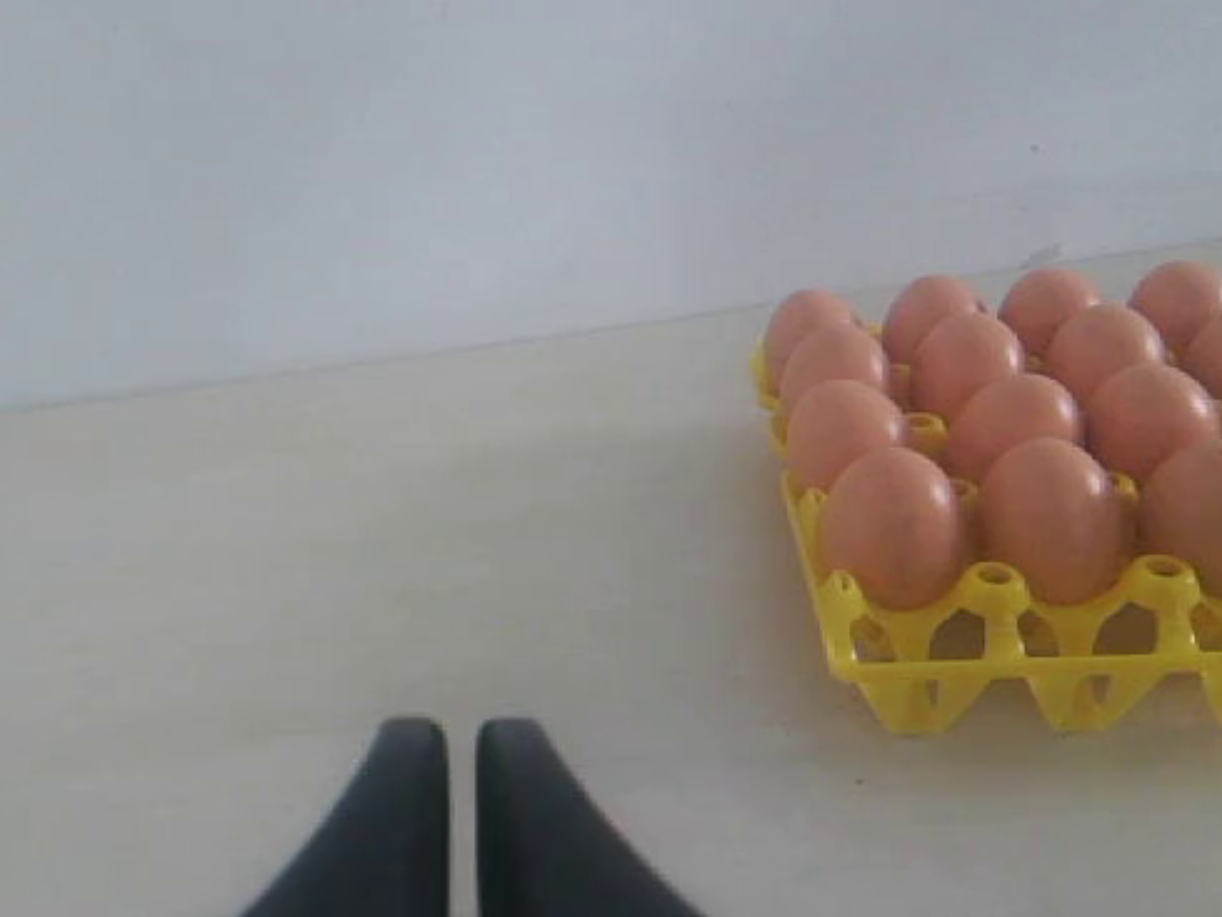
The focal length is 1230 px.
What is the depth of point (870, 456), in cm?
32.0
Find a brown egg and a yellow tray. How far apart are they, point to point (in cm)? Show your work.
Brown egg: at (1205, 498), depth ≈ 30.6 cm
Yellow tray: at (1088, 660), depth ≈ 30.3 cm
Offset across the image ≈ 5.0 cm
Depth offset = 30.6 - 30.3 = 0.3 cm
Total distance = √(offset across the image² + depth offset²) = √(5.0² + 0.3²) = 5.0 cm
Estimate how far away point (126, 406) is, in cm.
55.7
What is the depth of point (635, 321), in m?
0.579
